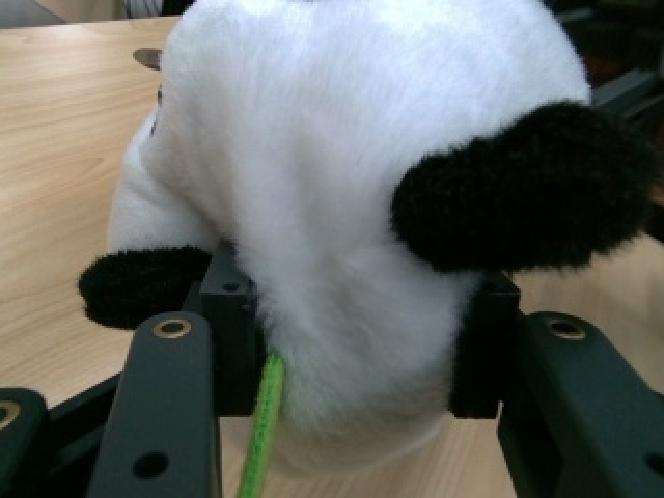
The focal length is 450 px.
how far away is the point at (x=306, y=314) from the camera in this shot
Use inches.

3.2 inches

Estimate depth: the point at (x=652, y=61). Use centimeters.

21.5 centimeters

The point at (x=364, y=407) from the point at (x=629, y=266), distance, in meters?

0.464 meters

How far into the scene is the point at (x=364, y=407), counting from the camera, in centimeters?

8.2 centimeters

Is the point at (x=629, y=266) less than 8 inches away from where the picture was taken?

No

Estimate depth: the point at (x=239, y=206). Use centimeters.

9.6 centimeters

